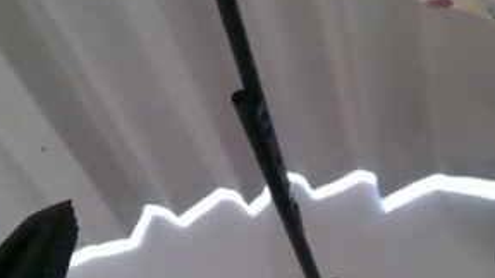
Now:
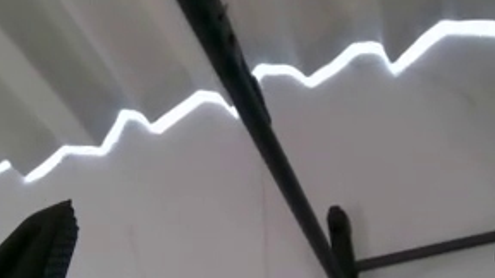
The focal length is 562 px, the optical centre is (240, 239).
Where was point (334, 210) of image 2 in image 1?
out of view
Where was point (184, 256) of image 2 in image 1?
out of view
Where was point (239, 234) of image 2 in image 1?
out of view
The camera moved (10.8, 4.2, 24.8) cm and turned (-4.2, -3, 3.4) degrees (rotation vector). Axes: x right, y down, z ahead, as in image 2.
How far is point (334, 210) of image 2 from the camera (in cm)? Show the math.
Same point in image 1: out of view, so can't triangulate
Estimated depth ≈ 102.4 cm
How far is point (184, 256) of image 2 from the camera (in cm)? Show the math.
Same point in image 1: out of view, so can't triangulate
Estimated depth ≈ 111.0 cm
